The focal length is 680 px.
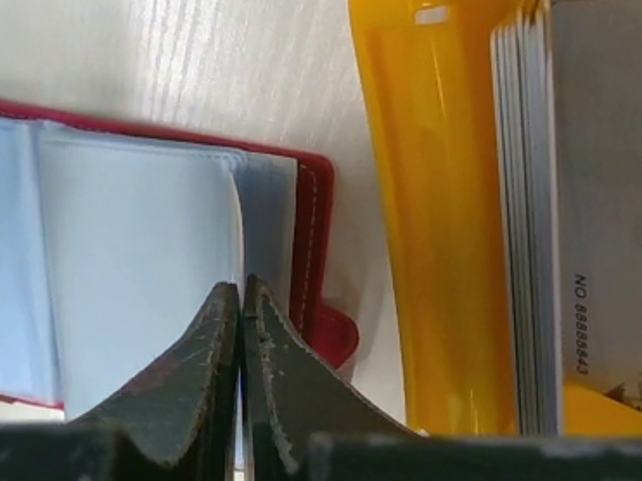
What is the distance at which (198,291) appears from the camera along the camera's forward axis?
18.6 cm

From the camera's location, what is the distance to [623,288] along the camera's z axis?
0.144 metres

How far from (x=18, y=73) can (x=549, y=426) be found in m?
0.161

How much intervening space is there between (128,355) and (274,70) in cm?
9.6

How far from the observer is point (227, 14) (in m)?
0.160

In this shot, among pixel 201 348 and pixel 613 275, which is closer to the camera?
pixel 201 348

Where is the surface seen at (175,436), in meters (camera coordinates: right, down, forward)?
(-0.015, 0.020, 0.070)

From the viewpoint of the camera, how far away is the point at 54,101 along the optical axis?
0.183 metres

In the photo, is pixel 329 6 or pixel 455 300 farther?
pixel 329 6

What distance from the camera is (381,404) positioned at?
0.190 metres

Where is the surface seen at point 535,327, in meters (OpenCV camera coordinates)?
(0.032, 0.013, 0.107)

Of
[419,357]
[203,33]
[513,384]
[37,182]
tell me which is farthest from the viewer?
[37,182]

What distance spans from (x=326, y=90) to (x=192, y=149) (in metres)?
0.038

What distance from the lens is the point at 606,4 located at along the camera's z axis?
0.410ft

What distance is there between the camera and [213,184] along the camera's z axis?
17.2 centimetres

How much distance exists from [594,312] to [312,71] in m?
0.082

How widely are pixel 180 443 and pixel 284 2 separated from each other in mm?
116

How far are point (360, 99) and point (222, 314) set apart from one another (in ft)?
0.218

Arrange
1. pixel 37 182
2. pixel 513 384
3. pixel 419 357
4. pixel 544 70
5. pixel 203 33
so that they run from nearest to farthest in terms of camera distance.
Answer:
pixel 544 70 → pixel 513 384 → pixel 419 357 → pixel 203 33 → pixel 37 182

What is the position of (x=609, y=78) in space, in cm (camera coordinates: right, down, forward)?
(5.4, -3.0, 13.0)

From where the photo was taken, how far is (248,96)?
16.7 centimetres

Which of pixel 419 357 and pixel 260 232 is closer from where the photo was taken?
pixel 419 357

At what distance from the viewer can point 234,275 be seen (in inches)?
7.09
